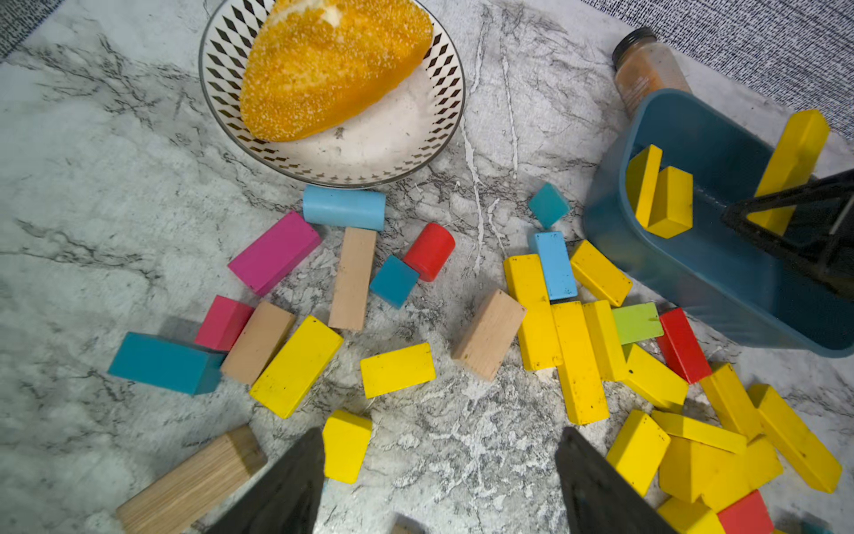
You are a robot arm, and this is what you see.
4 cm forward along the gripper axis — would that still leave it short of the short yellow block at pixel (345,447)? yes
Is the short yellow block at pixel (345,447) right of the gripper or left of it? Left!
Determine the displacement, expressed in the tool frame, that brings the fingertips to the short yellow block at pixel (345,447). Left 5.6 cm, then down 8.5 cm, then forward 5.6 cm
